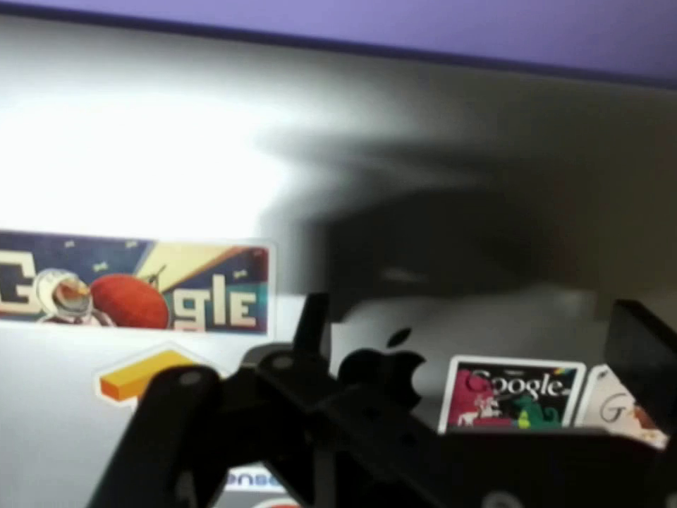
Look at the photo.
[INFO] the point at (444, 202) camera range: 16.4 centimeters
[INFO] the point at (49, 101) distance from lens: 15.6 centimeters
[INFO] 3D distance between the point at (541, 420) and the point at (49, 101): 19.8 centimeters
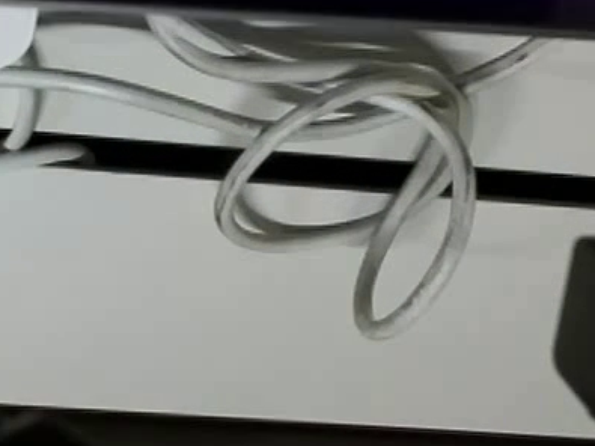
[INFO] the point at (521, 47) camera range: 50.0 centimeters
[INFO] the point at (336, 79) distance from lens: 46.3 centimeters
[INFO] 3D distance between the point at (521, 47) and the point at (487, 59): 1.5 centimeters
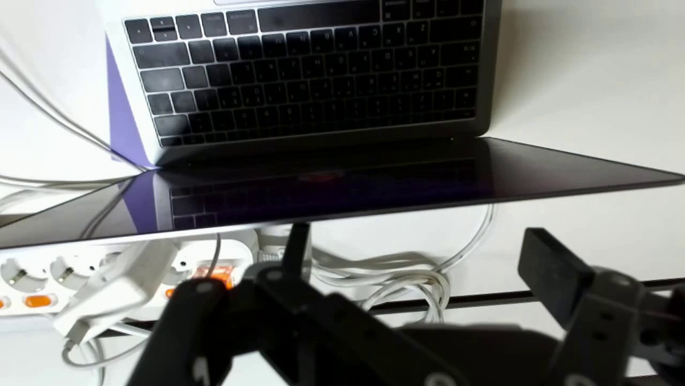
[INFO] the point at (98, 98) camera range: 32.7 centimeters
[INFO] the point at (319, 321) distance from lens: 8.8 centimeters
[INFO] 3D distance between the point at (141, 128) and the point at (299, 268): 27.2 centimeters
